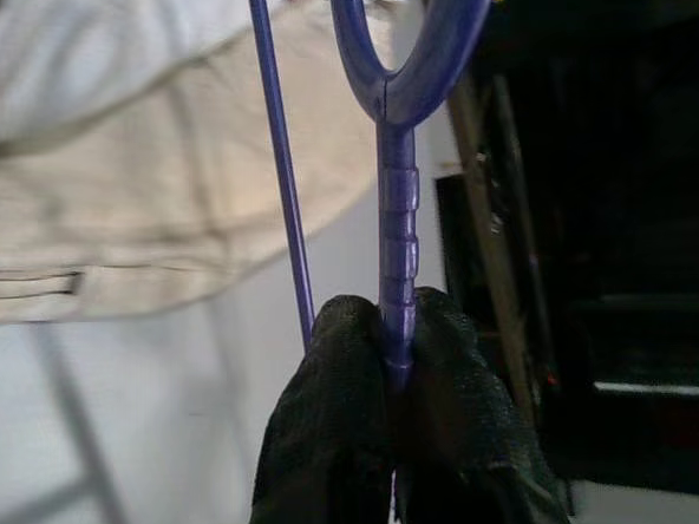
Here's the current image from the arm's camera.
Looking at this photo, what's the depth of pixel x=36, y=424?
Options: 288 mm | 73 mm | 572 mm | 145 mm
145 mm
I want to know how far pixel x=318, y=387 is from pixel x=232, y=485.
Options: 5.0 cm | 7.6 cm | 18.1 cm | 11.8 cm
18.1 cm
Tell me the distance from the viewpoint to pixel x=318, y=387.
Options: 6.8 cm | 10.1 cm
6.8 cm
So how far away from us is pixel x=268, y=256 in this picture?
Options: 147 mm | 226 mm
226 mm
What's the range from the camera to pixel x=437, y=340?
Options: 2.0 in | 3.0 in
3.0 in
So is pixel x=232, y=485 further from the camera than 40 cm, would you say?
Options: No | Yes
No
